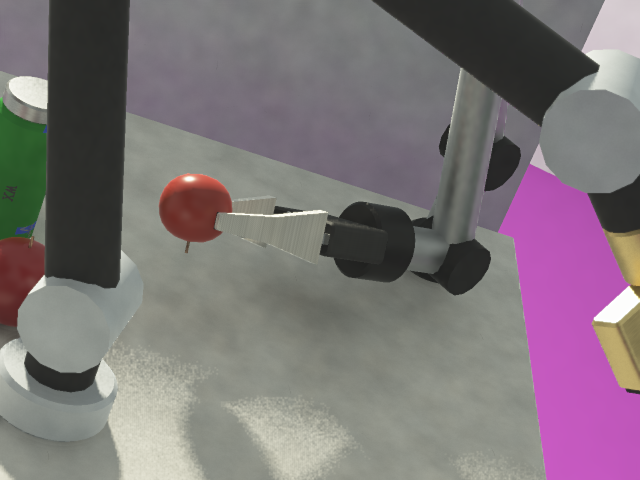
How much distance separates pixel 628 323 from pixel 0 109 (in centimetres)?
59.1

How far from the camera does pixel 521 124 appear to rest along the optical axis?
208.4 centimetres

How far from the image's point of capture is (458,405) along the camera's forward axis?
1.719 meters

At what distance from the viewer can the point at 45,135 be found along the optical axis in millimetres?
1625

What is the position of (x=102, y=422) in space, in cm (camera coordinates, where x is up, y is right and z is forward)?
(-13.7, -16.4, 149.6)

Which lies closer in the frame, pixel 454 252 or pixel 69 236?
pixel 69 236

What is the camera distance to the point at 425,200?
2130 mm

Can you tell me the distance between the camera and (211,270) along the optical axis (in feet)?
5.794

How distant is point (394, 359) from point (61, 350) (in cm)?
39.6

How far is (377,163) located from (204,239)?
51.6 cm

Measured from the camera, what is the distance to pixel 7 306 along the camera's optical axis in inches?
60.98

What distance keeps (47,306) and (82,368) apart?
0.175ft

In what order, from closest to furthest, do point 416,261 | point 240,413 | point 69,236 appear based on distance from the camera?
point 69,236
point 240,413
point 416,261

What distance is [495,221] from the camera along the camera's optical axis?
7.024 feet

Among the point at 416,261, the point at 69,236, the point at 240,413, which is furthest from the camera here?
the point at 416,261

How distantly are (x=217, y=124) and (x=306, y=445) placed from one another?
1.920 feet

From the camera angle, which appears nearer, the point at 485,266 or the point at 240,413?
the point at 240,413

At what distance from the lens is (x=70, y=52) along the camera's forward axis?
1355mm

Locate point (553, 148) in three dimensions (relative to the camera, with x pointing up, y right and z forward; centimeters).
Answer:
(5.8, 14.9, 126.7)

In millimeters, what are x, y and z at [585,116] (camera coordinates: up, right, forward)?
(78, 167, 1253)

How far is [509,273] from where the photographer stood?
1959mm

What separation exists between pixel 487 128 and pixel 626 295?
0.448m
